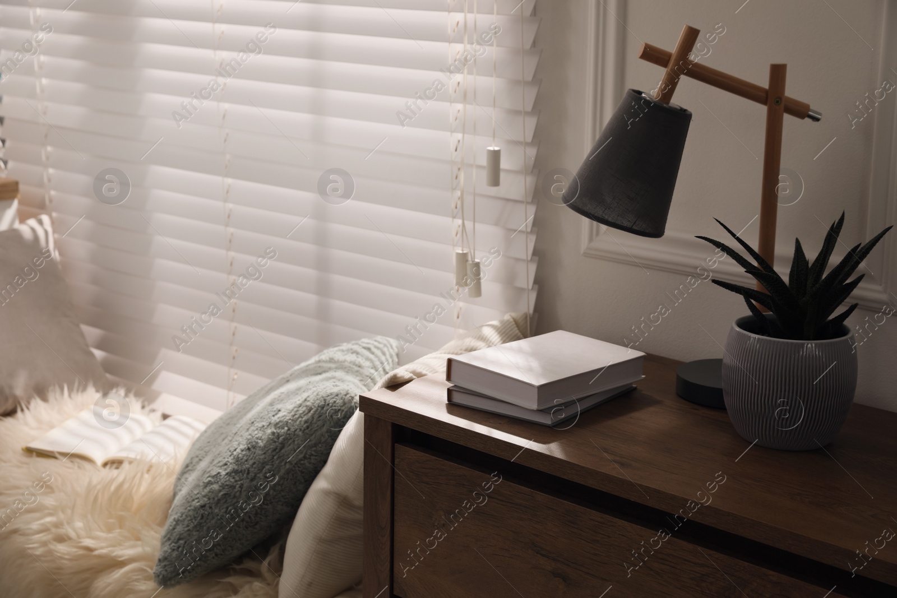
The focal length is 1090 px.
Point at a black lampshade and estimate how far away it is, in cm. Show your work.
Location: (632, 167)
Edges: (605, 224), (661, 104)
Size in the image = sqrt((661 - 605)**2 + (224 - 104)**2) = 132 px
True size ~ 14.2 cm
Distance = focal length * true size / size in the image = 1090 * 14.2 / 132 = 117.3 cm
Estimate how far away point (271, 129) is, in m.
1.83
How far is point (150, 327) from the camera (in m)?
2.10
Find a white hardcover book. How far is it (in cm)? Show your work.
Location: (546, 369)
Edges: (446, 375), (641, 364)
Size in the image = sqrt((641 - 446)**2 + (375 - 364)**2) = 195 px
True size ~ 22.3 cm
Distance = focal length * true size / size in the image = 1090 * 22.3 / 195 = 124.7 cm
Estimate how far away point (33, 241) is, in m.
2.06
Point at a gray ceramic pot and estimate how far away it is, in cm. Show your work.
Location: (787, 386)
Edges: (723, 372), (852, 401)
Size in the image = sqrt((852 - 723)**2 + (401 - 372)**2) = 132 px
True size ~ 13.5 cm
Distance = focal length * true size / size in the image = 1090 * 13.5 / 132 = 111.5 cm
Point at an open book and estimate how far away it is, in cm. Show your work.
Location: (118, 439)
Edges: (22, 448), (198, 435)
Size in the image = sqrt((198 - 22)**2 + (448 - 435)**2) = 176 px
True size ~ 29.2 cm
Distance = focal length * true size / size in the image = 1090 * 29.2 / 176 = 180.8 cm
